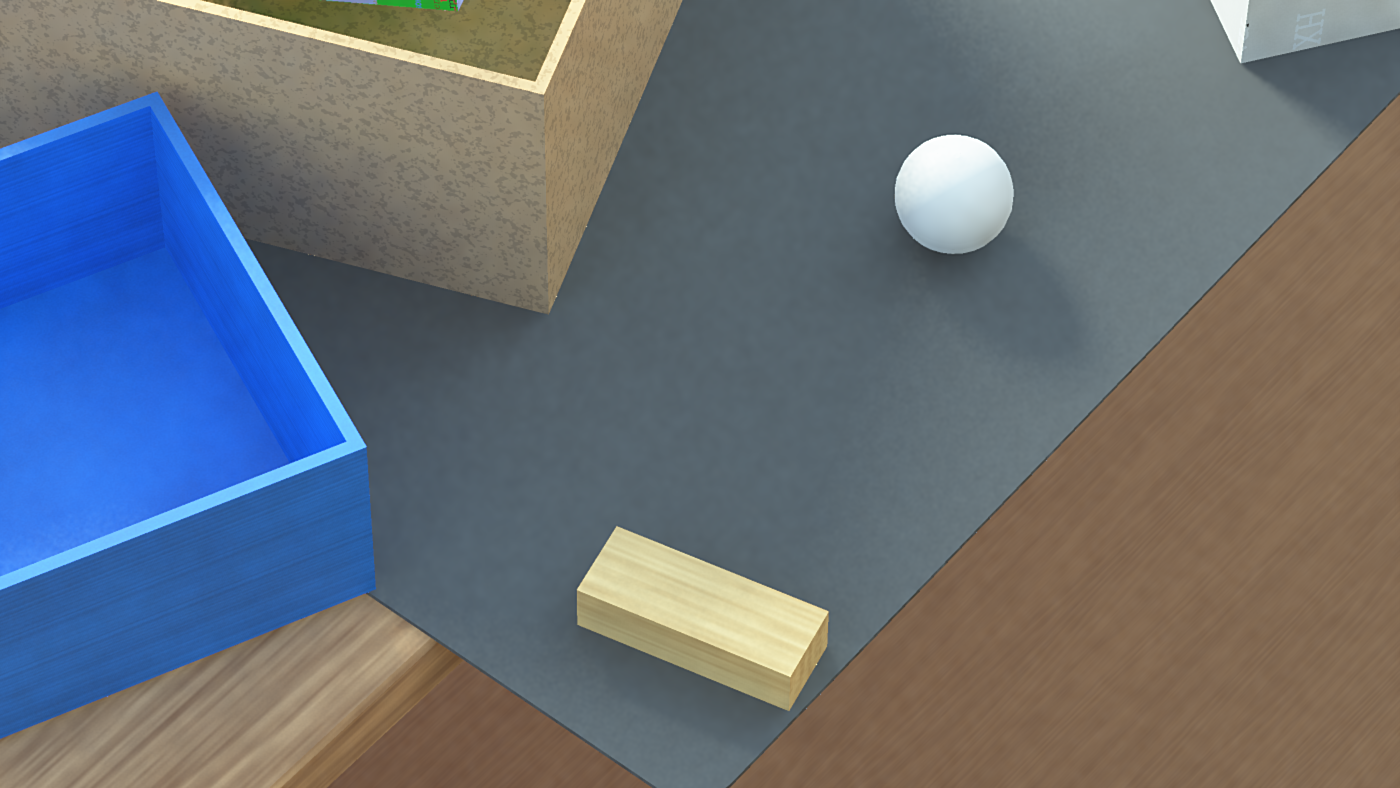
1. is the block seen at (702, 618) closer than 330 cm to the camera
Answer yes or no.
yes
2. What distance separates point (257, 585) from the ball seen at (954, 194)?
29 cm
3. camera to the ball seen at (954, 194) distance pls
195 cm
4. Of point (604, 145) and point (1310, 225), which one is farther from the camera?
point (1310, 225)
